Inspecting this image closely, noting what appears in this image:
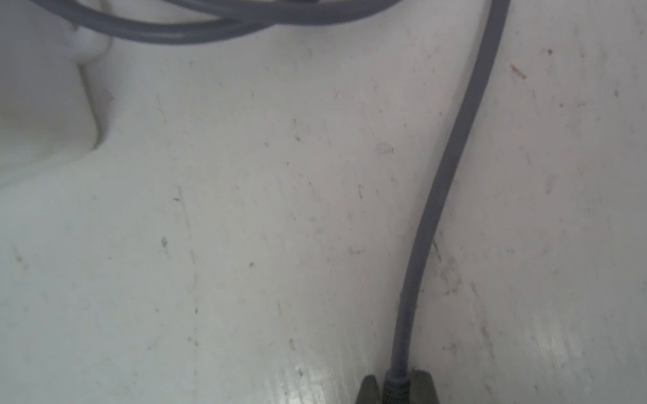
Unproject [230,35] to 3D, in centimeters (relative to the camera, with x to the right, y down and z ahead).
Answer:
(-2.4, -4.2, 9.3)

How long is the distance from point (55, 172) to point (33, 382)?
65 millimetres

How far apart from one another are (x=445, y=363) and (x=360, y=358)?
0.083 ft

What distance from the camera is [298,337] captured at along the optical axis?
0.101m

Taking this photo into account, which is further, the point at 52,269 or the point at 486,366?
the point at 52,269

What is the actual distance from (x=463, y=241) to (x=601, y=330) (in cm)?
4.5

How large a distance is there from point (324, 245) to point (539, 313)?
0.215ft

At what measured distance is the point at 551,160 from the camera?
0.275 ft

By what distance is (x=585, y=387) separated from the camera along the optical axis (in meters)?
0.082

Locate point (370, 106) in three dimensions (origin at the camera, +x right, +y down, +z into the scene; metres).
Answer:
(0.015, -0.026, 0.096)

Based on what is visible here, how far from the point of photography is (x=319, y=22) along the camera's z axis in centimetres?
8.5

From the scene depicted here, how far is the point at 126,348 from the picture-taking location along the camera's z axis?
0.113 m

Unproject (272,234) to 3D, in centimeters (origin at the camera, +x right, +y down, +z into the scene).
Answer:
(-1.4, 0.9, 10.3)

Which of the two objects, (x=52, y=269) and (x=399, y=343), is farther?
(x=52, y=269)

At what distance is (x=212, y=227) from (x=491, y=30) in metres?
0.097

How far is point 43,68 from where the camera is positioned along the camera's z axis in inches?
3.91

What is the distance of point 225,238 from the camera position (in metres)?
0.105

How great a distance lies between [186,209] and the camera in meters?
0.108

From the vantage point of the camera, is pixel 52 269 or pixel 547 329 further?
pixel 52 269

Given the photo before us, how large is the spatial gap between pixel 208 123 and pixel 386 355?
8.5cm

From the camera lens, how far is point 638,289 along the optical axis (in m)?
0.078
